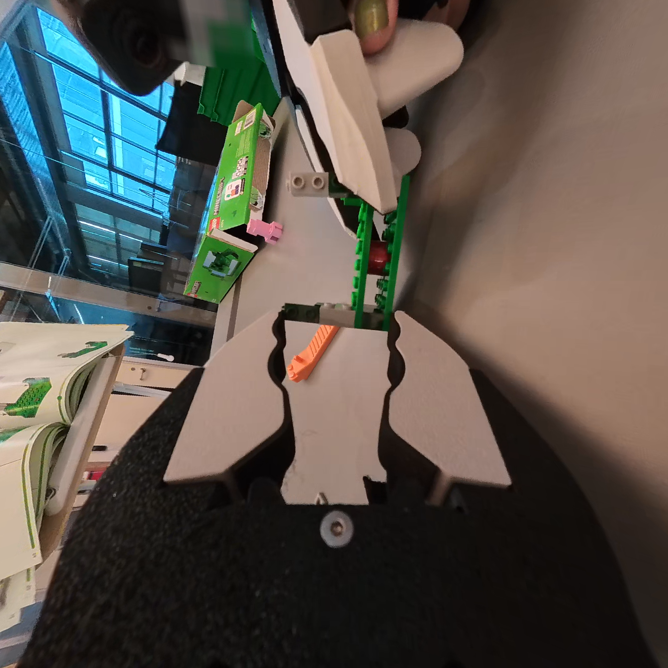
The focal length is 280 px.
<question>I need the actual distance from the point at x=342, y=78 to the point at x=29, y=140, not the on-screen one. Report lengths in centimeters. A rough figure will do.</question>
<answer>573 centimeters</answer>
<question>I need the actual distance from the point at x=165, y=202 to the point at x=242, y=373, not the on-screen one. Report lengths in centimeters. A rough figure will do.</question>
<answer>581 centimeters</answer>
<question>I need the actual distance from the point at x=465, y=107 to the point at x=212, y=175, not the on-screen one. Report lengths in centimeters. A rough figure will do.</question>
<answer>403 centimeters</answer>
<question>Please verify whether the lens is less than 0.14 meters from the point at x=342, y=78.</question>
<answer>Yep</answer>
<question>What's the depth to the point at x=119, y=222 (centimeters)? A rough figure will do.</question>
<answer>471 centimeters</answer>
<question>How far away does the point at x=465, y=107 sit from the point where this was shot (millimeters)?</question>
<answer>141 millimeters</answer>
